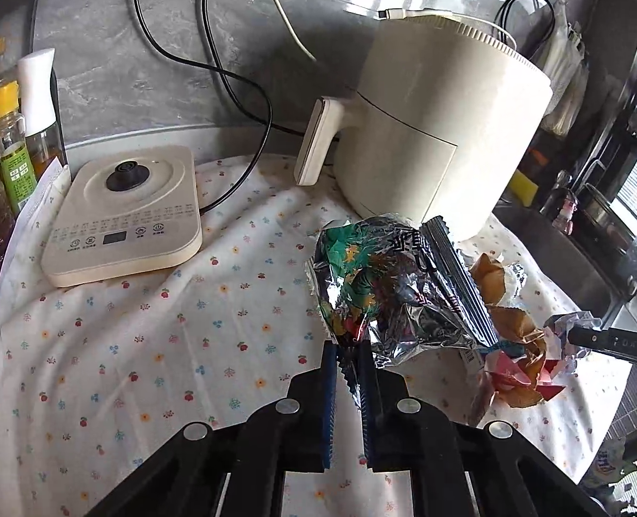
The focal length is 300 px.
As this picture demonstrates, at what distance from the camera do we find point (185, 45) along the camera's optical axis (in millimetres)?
287

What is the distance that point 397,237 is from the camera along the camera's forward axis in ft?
0.497

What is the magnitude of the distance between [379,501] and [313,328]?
144 mm

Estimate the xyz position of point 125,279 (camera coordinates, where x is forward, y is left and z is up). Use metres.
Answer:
(0.221, 0.170, -0.016)

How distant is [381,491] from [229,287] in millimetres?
197

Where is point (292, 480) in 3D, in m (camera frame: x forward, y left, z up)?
(0.148, 0.020, -0.138)

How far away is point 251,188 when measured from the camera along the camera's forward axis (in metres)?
0.361

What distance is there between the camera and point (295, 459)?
60 mm

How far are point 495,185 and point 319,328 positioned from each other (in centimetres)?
26.7

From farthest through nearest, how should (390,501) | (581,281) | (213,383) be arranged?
(581,281), (213,383), (390,501)

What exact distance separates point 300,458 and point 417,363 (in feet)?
0.639

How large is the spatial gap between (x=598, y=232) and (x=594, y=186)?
0.161 metres

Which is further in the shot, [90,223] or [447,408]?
[90,223]

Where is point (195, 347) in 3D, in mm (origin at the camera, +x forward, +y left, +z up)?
(204, 93, -65)

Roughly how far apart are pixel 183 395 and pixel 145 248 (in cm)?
12.8

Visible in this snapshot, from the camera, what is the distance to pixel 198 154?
39.5 centimetres

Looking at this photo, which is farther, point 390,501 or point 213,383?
point 213,383

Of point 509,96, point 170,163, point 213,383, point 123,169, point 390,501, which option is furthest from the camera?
point 170,163

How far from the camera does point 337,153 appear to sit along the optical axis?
1.282 ft

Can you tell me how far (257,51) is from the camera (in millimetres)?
333

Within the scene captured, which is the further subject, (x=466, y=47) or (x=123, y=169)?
(x=123, y=169)

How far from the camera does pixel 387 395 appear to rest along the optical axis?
79mm

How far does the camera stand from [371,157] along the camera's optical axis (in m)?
0.312
